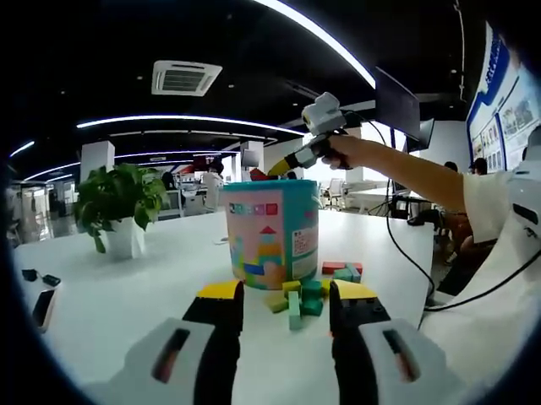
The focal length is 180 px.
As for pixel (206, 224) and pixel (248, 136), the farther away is pixel (248, 136).
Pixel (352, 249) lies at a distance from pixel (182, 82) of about 2880 millimetres.
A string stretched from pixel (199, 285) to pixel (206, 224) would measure 588 millimetres.
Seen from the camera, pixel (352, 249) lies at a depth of 488 millimetres.
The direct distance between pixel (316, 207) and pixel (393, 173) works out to 166 millimetres.
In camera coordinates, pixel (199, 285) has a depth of 318 millimetres.
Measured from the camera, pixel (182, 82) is 1827 millimetres away.
